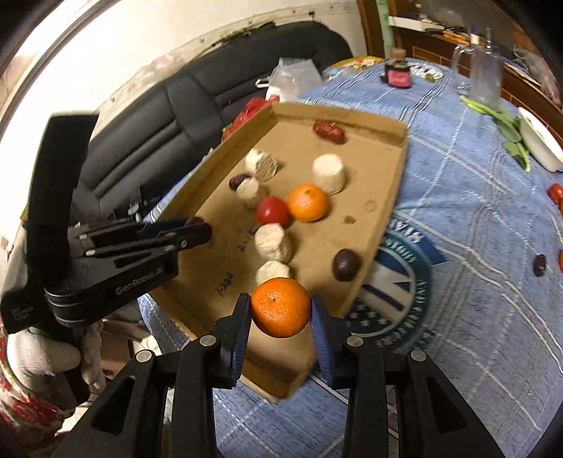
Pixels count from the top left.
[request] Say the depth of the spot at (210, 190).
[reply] 25.8 cm
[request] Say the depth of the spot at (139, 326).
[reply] 92.0 cm
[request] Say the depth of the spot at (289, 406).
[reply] 13.4 cm
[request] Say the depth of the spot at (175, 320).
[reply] 15.0 cm
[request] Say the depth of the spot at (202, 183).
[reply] 24.6 cm
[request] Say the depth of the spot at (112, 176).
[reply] 83.6 cm
